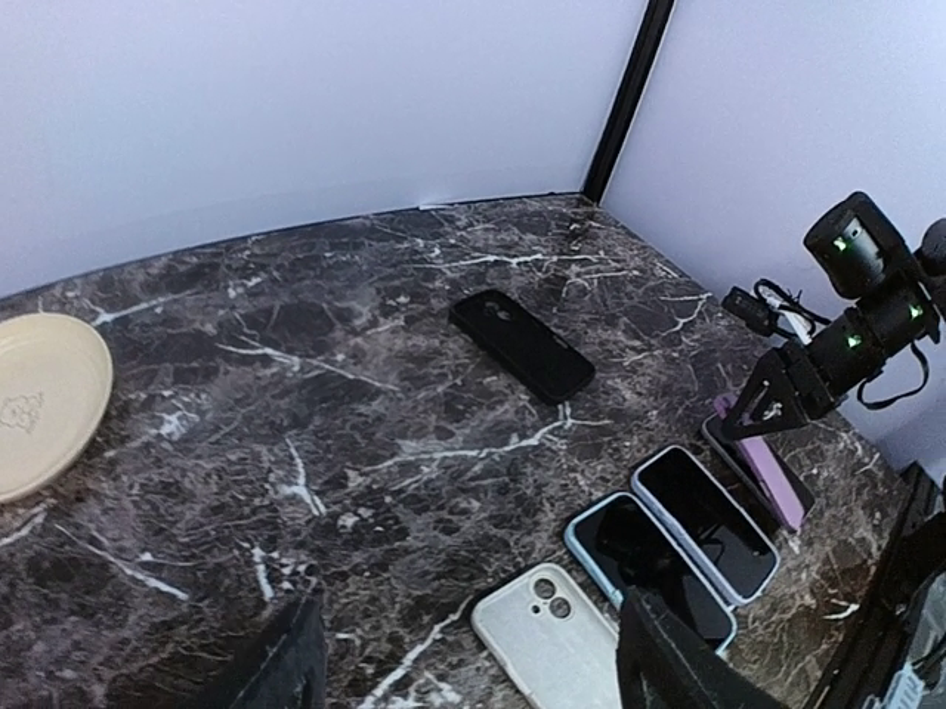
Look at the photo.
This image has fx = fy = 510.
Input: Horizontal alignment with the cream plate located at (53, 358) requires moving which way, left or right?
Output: left
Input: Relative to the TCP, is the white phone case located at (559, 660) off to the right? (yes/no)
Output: yes
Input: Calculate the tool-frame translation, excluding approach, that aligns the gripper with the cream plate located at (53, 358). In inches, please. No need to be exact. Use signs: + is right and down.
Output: (-14, 2)
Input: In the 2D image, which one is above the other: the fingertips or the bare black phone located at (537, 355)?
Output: the bare black phone located at (537, 355)
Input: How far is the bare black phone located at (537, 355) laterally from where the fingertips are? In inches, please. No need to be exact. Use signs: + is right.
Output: 3
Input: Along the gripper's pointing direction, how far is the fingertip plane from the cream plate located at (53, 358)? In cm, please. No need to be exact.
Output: 25
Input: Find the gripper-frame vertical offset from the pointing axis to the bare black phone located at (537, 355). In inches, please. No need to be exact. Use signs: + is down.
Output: 4
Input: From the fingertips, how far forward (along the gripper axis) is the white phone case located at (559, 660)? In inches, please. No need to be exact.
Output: 5
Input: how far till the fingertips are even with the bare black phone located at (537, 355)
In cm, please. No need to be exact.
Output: 39
